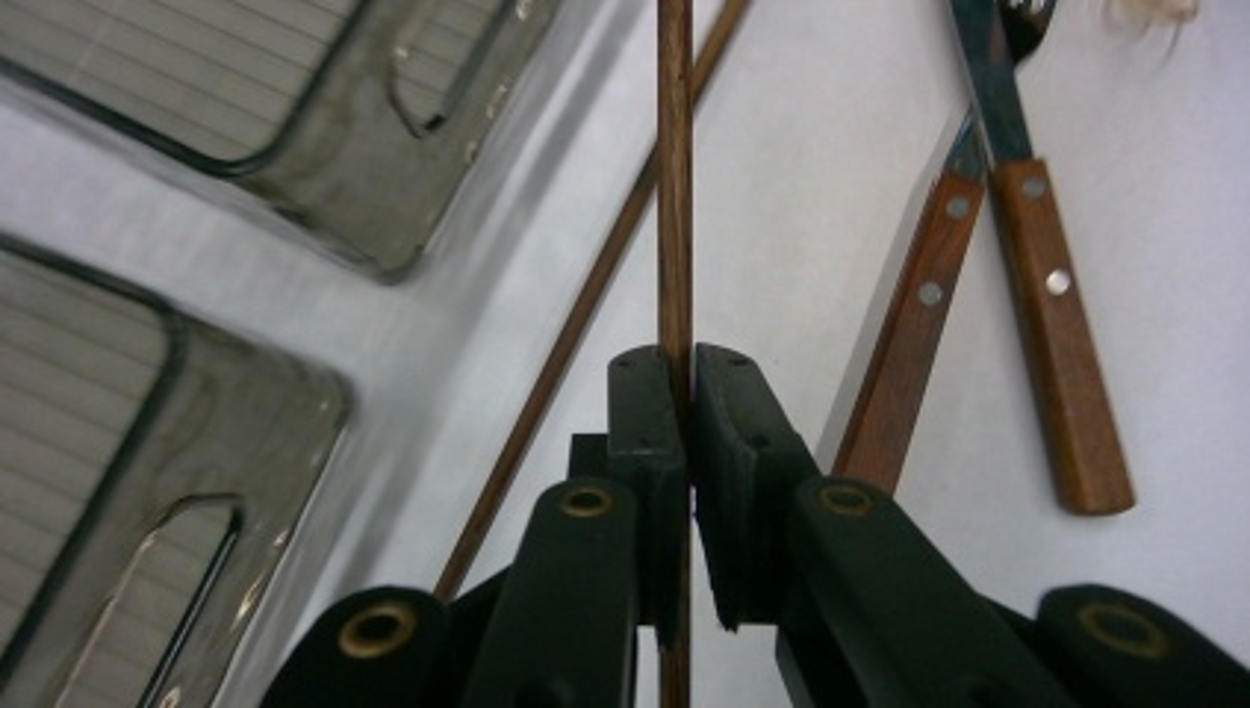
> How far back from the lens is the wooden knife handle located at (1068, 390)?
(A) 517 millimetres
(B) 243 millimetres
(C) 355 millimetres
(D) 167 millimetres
(D)
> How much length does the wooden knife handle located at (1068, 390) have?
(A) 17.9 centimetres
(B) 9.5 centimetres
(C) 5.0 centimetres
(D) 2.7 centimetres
(B)
